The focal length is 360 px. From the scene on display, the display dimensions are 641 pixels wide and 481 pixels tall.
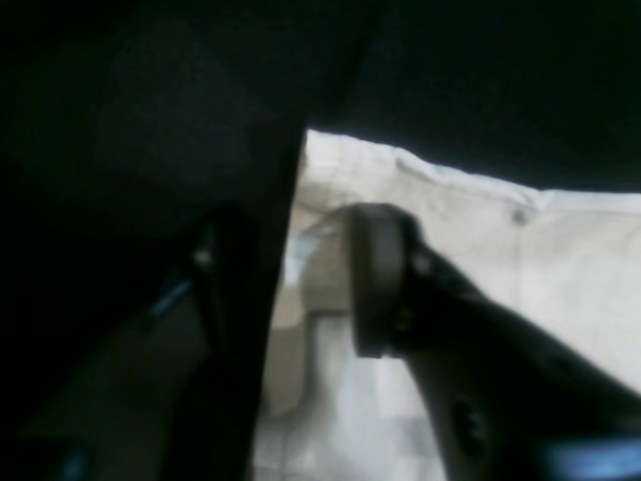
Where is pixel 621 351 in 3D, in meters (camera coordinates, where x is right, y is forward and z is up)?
(0.100, 0.123, -0.037)

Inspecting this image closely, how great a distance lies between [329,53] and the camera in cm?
12.0

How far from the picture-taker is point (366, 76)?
4.78 inches

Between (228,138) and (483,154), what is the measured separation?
0.278 feet

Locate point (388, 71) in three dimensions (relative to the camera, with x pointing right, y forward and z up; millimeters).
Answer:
(22, 123, 57)

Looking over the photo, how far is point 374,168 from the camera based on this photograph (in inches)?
4.46

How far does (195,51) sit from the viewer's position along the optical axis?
0.116 meters

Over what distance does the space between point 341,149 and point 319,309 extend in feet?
0.163

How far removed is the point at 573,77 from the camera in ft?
0.423

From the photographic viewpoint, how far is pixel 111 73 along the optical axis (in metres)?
0.113

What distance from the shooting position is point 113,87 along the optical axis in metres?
0.113

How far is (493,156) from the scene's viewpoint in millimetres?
124

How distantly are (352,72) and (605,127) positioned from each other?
90 mm

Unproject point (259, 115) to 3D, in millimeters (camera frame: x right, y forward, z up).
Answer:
(-20, 116, 40)

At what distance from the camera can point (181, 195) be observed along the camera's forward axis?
0.368ft

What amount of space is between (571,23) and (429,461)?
0.156 meters

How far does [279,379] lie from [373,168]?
70mm

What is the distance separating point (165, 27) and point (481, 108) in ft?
0.353
